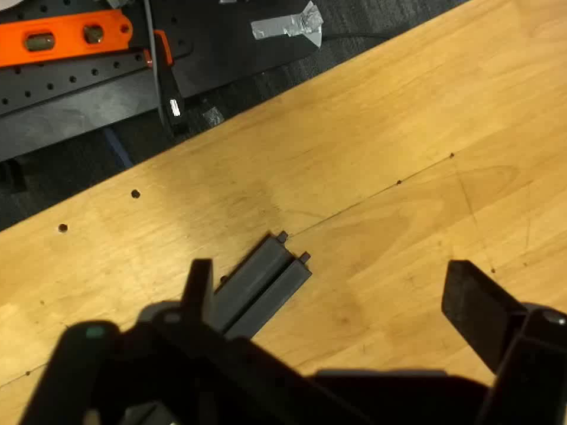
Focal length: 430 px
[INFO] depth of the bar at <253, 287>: 47 cm
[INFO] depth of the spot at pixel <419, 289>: 52 cm
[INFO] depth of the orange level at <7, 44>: 44 cm
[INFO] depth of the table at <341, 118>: 47 cm
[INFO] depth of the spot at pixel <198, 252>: 46 cm
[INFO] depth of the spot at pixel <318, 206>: 48 cm
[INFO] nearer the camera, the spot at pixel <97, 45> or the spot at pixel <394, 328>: the spot at pixel <97, 45>
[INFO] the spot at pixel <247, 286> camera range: 47 cm
